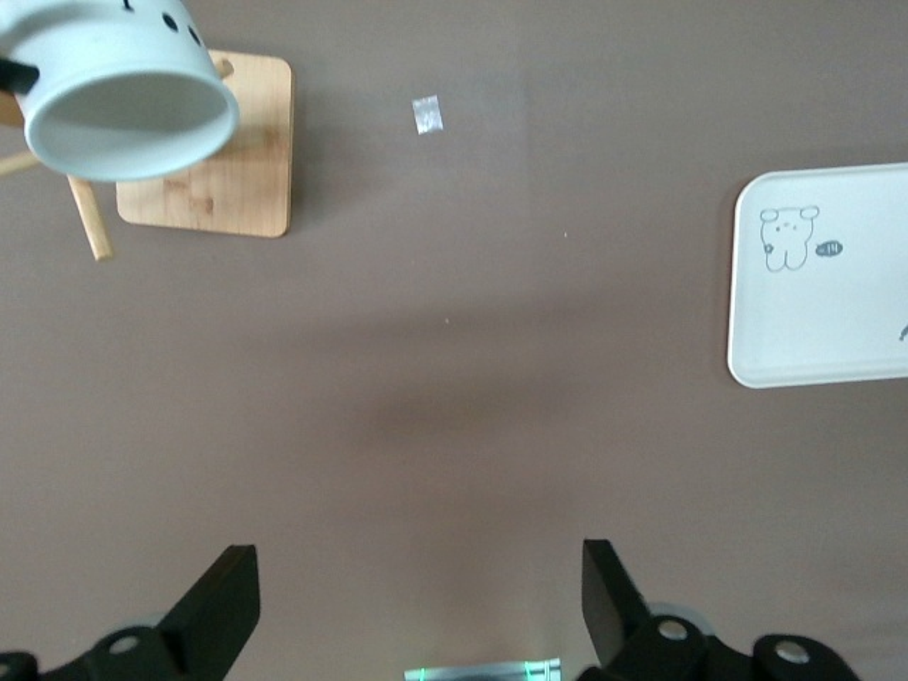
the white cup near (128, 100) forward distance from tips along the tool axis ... 15.9 cm.
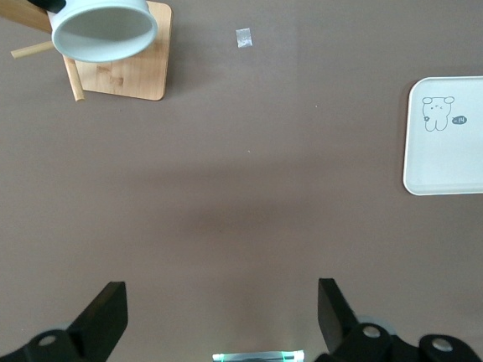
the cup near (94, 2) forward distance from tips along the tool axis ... 11.9 cm.
